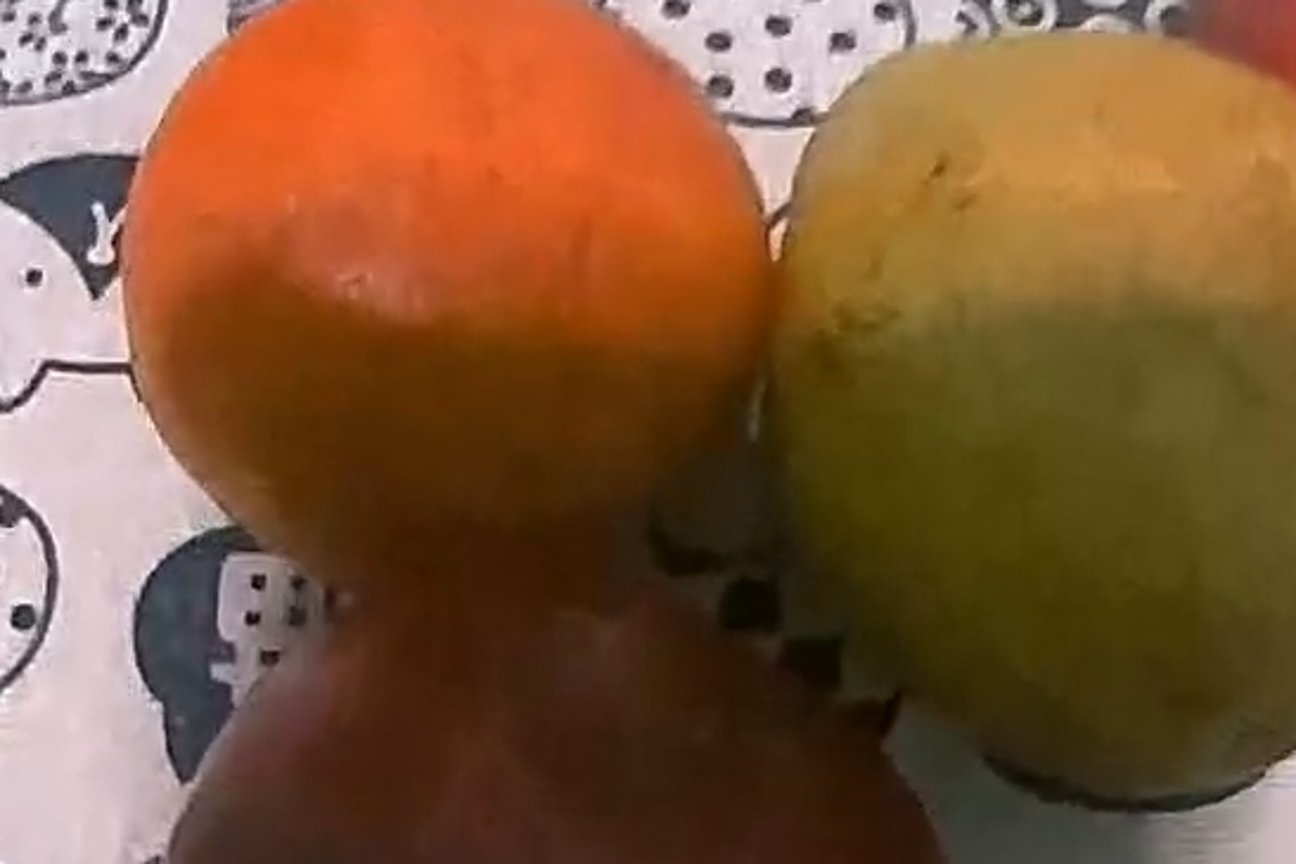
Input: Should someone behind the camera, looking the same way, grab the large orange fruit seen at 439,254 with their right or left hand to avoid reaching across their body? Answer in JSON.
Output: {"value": "left"}
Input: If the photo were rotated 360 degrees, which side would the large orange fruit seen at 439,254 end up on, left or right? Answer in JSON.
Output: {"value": "left"}
